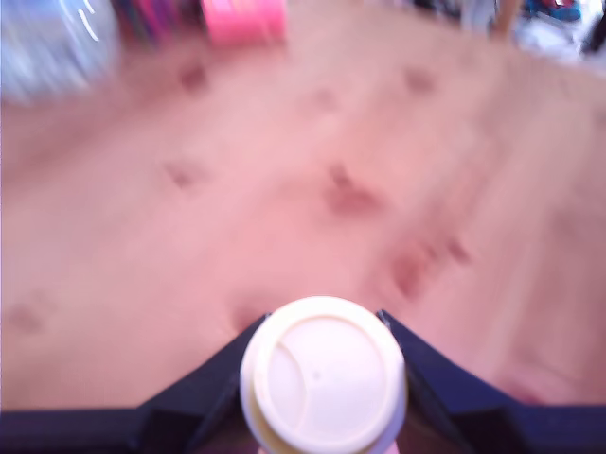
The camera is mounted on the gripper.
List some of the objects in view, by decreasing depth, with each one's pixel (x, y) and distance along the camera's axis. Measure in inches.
1. pink box: [227, 21], 18.5 in
2. clear plastic bottle: [50, 47], 15.3 in

